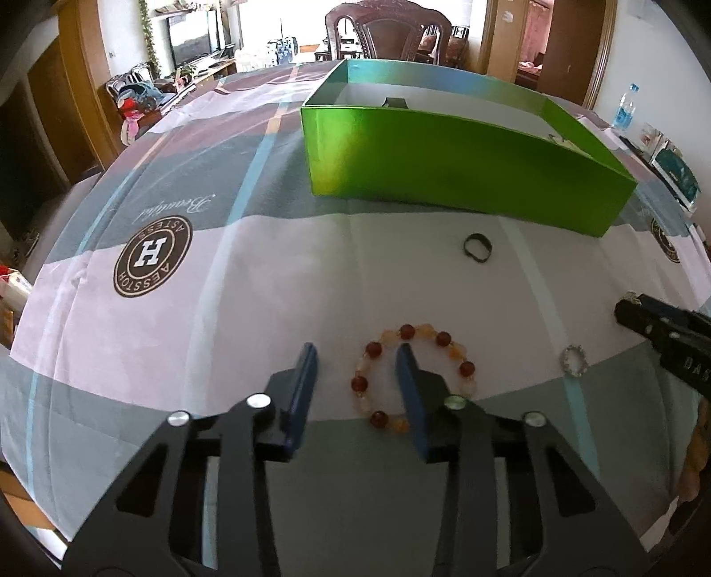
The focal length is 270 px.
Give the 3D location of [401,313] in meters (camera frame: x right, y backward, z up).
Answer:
(0.024, -0.143, -0.017)

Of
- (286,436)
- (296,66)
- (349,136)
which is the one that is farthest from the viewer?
(296,66)

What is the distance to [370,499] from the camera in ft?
0.296

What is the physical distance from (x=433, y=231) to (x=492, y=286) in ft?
0.178

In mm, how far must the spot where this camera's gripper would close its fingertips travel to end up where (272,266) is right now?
73

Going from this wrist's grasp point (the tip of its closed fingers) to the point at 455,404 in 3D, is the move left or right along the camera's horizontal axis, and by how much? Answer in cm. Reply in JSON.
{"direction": "right", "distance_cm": 3.1}

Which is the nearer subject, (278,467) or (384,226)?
(278,467)

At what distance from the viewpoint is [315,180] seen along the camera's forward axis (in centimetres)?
18.4

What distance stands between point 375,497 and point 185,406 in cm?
10.2

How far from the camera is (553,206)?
6.66 inches

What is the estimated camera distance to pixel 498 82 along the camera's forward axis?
9.47 inches

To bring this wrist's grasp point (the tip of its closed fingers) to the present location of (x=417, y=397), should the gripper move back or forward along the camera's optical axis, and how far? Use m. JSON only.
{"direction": "back", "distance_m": 0.049}

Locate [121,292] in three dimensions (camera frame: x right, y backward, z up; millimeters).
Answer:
(-175, -148, -8)

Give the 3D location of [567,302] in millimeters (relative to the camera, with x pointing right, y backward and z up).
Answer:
(145, -146, -14)

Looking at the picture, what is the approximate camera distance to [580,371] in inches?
4.65

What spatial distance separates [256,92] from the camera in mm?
385

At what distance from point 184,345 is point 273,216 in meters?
0.107

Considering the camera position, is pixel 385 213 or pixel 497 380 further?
pixel 385 213

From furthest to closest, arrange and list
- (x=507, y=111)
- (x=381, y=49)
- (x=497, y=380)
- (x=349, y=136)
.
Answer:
1. (x=381, y=49)
2. (x=507, y=111)
3. (x=349, y=136)
4. (x=497, y=380)

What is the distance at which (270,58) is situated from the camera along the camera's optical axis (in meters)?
3.198

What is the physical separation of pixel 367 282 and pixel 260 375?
0.077m

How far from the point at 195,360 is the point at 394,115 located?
0.580 feet

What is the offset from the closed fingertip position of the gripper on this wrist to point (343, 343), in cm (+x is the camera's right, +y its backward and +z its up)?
(-0.6, -0.3, 0.4)

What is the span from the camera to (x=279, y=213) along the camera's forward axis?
18.8 cm

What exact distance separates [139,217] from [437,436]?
28.3cm

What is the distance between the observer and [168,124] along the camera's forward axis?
1.121 feet

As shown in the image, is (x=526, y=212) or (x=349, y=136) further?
(x=526, y=212)
